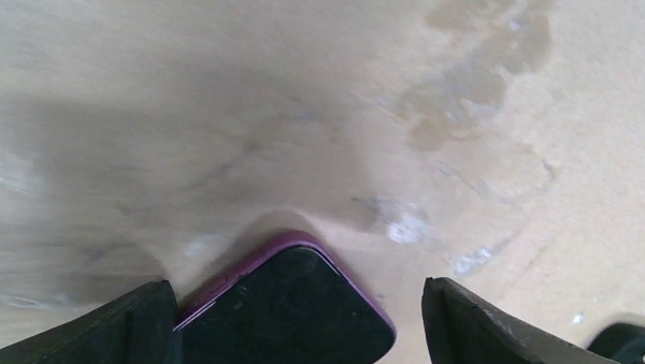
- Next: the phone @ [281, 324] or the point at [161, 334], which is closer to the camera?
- That would be the point at [161, 334].
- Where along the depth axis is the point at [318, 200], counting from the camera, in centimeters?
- Looks like 15.2 centimeters.
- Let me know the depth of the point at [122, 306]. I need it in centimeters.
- The camera is 11.2 centimeters from the point at [122, 306].
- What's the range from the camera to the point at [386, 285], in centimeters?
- I'd say 17.7 centimeters.
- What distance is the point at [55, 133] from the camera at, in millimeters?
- I'd estimate 120 millimeters.
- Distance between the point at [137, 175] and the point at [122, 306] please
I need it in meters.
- Somewhere around 0.037 meters.
